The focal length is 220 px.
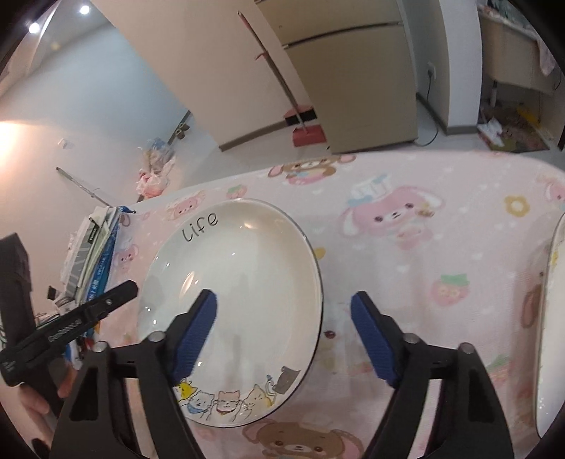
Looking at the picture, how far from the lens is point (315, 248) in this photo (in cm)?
18.5

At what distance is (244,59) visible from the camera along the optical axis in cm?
99.9

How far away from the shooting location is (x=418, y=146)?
992 millimetres

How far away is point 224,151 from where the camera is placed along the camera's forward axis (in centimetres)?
175.7

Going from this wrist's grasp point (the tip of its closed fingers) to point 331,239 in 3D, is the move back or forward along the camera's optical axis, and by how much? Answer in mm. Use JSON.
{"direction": "forward", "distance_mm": 52}

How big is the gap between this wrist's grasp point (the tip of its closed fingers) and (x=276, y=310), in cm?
4.9

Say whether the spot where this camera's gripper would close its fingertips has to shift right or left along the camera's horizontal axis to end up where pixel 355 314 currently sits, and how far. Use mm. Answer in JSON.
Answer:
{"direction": "right", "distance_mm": 38}

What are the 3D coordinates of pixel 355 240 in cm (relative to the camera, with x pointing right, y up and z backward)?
(6.1, -0.4, -17.2)

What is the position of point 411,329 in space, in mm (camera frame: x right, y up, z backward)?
(92, -66, -122)

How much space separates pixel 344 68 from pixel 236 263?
939mm

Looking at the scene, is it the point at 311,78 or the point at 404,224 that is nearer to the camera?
the point at 404,224

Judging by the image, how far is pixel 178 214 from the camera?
0.992 feet

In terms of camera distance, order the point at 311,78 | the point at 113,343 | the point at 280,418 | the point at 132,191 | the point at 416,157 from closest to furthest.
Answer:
the point at 280,418
the point at 416,157
the point at 113,343
the point at 311,78
the point at 132,191

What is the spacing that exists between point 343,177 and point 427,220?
0.092 meters

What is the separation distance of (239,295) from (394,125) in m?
1.154

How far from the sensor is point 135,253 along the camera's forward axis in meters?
0.317

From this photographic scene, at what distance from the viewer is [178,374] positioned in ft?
0.201

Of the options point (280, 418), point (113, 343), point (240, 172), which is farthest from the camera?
point (240, 172)

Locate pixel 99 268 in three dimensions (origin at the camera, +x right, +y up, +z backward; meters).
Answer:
(-0.360, -0.064, -0.317)

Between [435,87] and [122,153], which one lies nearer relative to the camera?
[435,87]

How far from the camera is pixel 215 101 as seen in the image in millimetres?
1314

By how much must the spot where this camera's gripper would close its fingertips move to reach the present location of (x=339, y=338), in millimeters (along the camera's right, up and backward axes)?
(42, -38, -13)

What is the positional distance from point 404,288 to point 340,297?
0.164 feet

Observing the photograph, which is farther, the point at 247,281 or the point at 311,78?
the point at 311,78

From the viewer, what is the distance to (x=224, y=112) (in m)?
1.408

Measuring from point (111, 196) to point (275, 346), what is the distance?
247.3 centimetres

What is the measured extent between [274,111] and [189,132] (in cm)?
172.4
